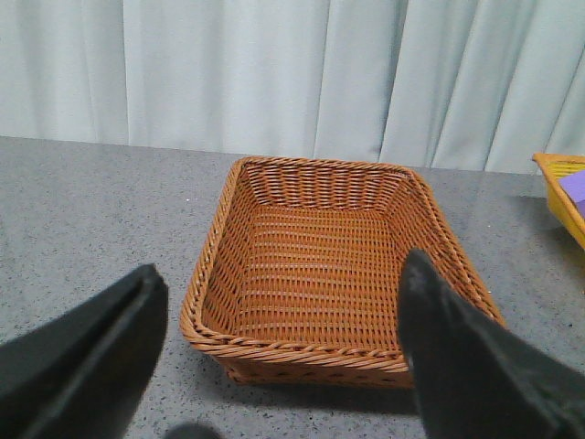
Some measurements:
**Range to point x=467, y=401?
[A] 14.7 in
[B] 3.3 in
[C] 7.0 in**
[B] 3.3 in

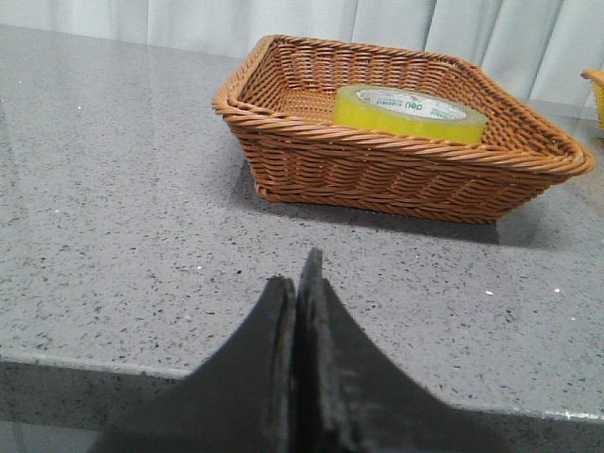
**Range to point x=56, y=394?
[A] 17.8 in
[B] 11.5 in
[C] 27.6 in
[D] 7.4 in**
[D] 7.4 in

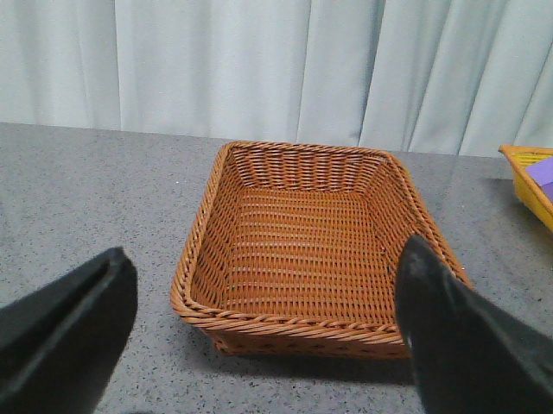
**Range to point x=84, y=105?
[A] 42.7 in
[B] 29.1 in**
[B] 29.1 in

